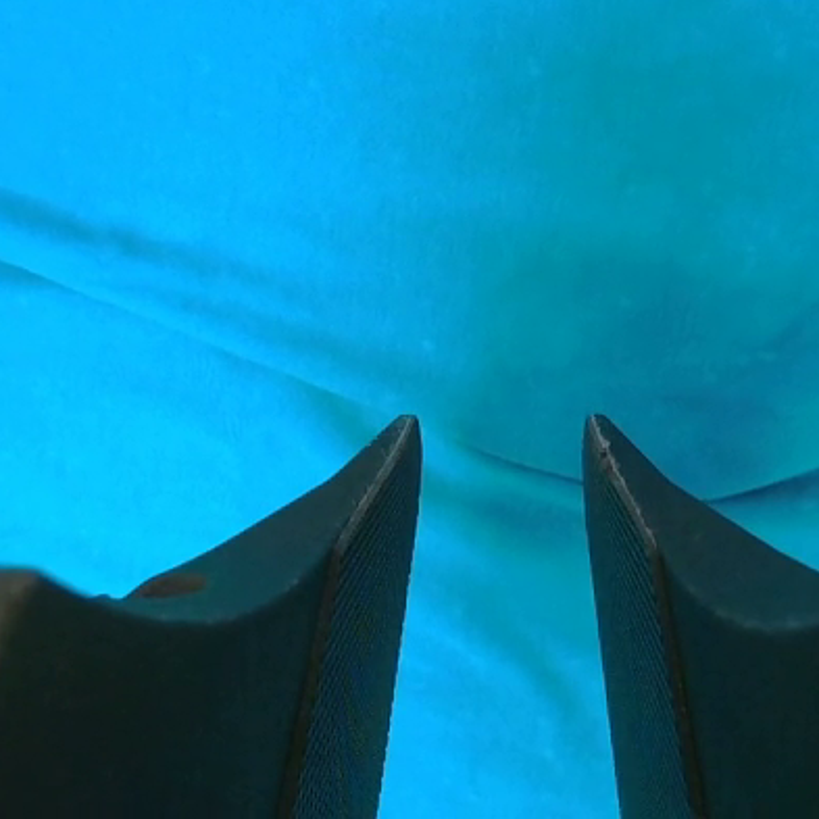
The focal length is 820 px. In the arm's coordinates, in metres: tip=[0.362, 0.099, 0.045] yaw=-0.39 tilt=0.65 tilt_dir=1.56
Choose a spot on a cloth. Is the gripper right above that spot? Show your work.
Cloth: pixel (740, 140)
Where the gripper would land: (542, 376)
Error right in the image ≈ 0.038 m
Error up in the image ≈ 0.051 m
Image right, in the arm's axes = (cos(yaw), sin(yaw)) = (cos(-0.39), sin(-0.39)) = (0.925, -0.380)
Image up, in the arm's axes = (-sin(yaw), cos(yaw)) = (0.380, 0.925)
Move = error right · image right + error up · image up = 0.038 · (0.925, -0.380) + 0.051 · (0.380, 0.925) = (0.055, 0.033) m
Target = tip + move = (0.362, 0.099) + (0.055, 0.033) = (0.417, 0.132) m
Length of the move = √(0.055² + 0.033²) = 0.064 m
Lined up (within 0.02 m)? 0.064 ≥ 0.02, so no
